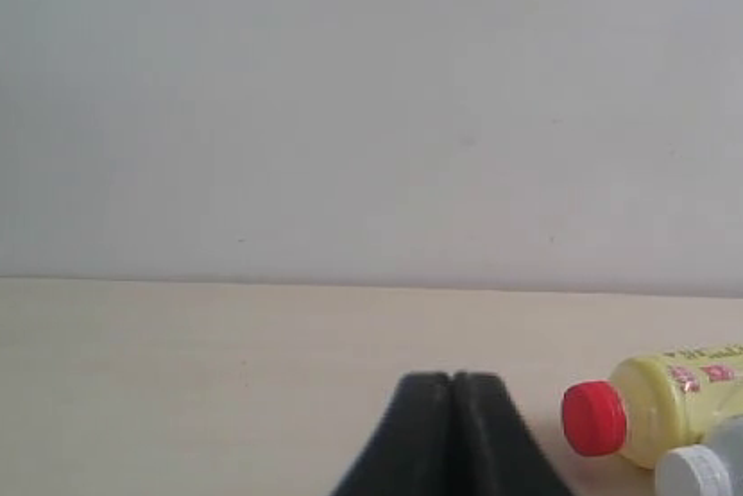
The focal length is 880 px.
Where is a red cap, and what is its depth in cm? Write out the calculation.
Pixel: (593, 421)
Edges: (593, 382), (593, 455)
Size in pixels = 455 - 382 = 73 px
Actual size: about 4.0 cm
Distance = focal length * actual size / size in pixels = 880 * 4.0 / 73 = 48.2 cm
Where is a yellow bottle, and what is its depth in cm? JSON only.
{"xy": [661, 400], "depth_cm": 48.9}
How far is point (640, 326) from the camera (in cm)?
69.1
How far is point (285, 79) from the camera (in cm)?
65.6
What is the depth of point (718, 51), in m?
0.700
